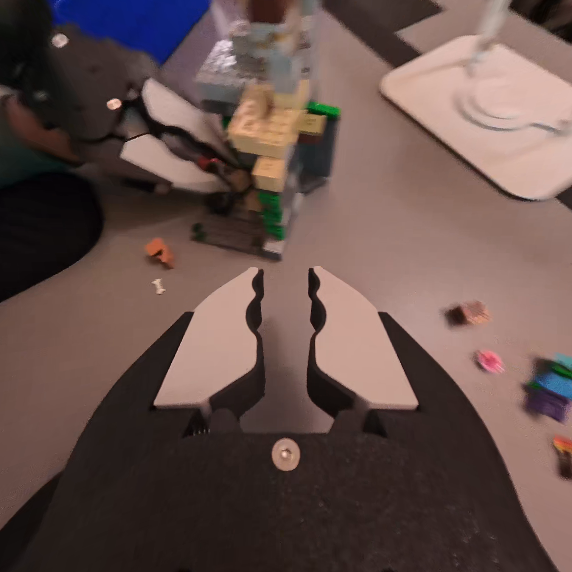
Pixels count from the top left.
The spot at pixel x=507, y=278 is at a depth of 0.207 m.
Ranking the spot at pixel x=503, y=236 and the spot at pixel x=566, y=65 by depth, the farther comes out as the spot at pixel x=566, y=65.
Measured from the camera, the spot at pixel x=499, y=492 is 0.048 m away.
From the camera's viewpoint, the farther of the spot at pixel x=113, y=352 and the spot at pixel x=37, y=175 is the spot at pixel x=37, y=175.
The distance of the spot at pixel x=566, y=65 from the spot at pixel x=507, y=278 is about 0.305 m.
